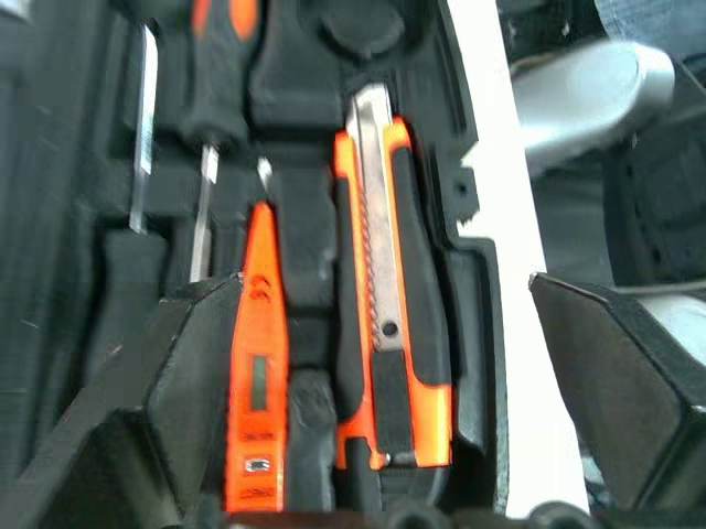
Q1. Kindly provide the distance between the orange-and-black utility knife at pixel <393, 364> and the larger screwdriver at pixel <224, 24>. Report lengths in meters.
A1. 0.145 meters

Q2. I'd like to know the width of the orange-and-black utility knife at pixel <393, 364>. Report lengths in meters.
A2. 0.034 meters

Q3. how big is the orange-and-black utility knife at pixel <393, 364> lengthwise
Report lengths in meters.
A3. 0.133 meters

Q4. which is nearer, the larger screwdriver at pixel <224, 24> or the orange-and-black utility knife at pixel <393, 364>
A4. the orange-and-black utility knife

